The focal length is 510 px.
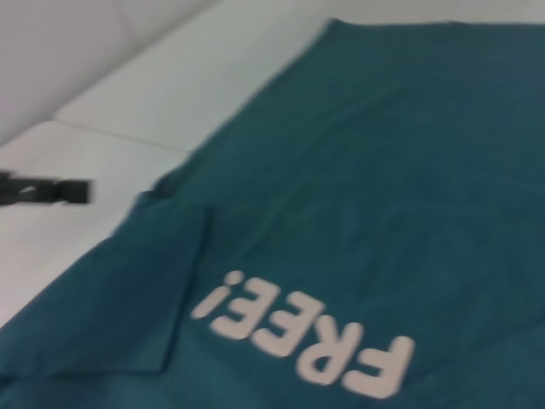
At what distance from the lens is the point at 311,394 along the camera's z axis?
33.3 centimetres

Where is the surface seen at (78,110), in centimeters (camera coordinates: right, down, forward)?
(-32.0, -15.9, 83.9)

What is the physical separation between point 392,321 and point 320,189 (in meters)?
0.172

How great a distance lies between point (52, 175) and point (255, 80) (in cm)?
30.4

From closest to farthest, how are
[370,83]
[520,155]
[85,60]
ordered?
[520,155], [370,83], [85,60]

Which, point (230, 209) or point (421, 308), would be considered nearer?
point (421, 308)

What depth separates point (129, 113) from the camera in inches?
30.42

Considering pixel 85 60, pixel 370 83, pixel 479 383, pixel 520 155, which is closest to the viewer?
pixel 479 383

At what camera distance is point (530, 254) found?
36.9 centimetres

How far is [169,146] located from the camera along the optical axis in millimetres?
656

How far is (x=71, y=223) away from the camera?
0.578 meters

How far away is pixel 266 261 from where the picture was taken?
434 mm

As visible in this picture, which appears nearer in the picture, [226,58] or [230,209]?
[230,209]

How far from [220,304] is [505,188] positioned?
0.252 m

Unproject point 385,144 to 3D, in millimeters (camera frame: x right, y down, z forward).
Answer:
(110, -66, 525)

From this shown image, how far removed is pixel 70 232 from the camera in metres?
0.564

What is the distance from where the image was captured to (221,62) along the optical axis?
2.724 ft

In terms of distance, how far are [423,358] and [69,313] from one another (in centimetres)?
30.1

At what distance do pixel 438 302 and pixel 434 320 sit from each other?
1.6cm

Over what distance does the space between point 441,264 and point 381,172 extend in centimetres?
13.4

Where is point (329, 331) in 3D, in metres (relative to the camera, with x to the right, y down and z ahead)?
(0.037, 0.087, 0.365)

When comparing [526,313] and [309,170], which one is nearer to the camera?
[526,313]

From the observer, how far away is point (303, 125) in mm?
600
